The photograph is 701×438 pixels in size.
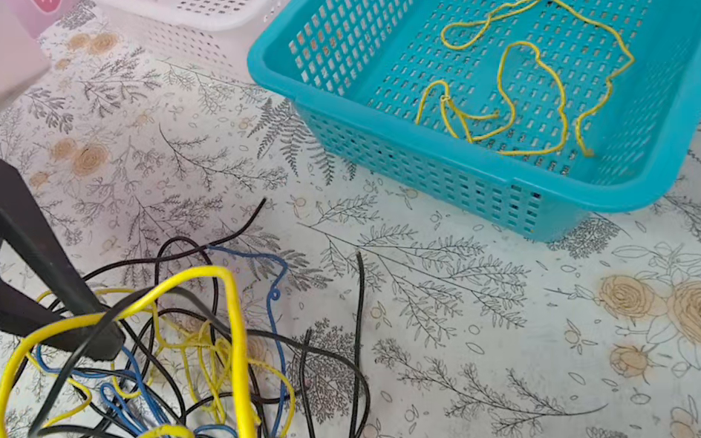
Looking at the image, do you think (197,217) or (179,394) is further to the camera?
(197,217)

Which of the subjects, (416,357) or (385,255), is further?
(385,255)

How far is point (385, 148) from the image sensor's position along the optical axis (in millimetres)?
356

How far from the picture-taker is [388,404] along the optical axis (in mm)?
328

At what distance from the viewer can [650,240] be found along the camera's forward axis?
371 mm

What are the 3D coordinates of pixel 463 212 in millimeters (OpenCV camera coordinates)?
(79, -6, 393)

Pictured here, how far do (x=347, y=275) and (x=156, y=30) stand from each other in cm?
29.9

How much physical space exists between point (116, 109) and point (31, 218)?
374 mm

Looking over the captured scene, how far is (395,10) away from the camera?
1.567 ft

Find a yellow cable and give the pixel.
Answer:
[240, 361]

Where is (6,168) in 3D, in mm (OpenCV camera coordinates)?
(-129, -18, 166)

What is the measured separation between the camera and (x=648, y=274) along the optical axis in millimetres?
359

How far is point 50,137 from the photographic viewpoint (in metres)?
0.484

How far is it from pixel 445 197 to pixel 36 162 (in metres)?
0.403

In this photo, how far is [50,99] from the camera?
0.517 metres

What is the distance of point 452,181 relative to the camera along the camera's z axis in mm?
350

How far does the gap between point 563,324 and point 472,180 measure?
0.101 meters

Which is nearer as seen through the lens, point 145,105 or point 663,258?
point 663,258
